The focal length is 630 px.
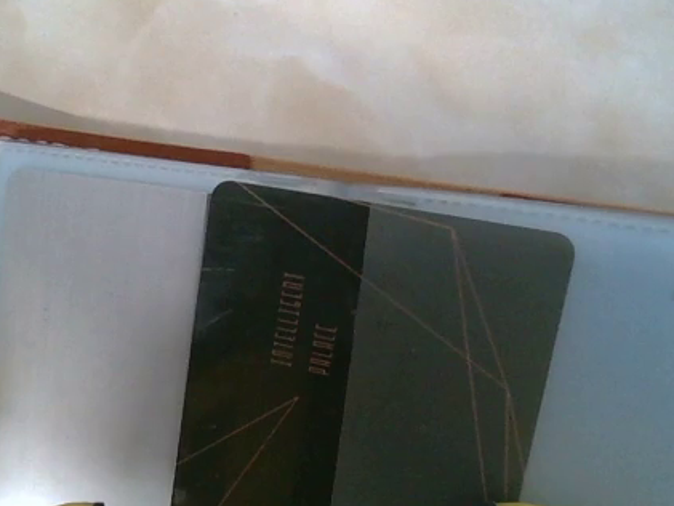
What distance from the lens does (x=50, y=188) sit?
0.10 metres

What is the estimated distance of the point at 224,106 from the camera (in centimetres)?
11.2

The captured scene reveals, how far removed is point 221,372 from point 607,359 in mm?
59

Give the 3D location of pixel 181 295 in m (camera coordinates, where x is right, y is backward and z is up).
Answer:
(-0.025, -0.100, -0.007)

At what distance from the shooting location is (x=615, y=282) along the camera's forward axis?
95mm

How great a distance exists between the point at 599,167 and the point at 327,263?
49mm

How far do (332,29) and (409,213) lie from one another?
0.122 ft

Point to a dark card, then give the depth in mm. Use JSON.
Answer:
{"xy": [364, 434], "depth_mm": 98}

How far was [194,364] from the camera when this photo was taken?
0.10 m

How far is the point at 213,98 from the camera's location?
0.367ft

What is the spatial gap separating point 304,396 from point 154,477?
0.03 m

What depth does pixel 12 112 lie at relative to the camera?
0.374ft

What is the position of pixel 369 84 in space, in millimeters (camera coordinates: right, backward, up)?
(5, -110, 29)

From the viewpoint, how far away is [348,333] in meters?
0.10

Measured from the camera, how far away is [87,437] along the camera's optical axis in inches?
4.04
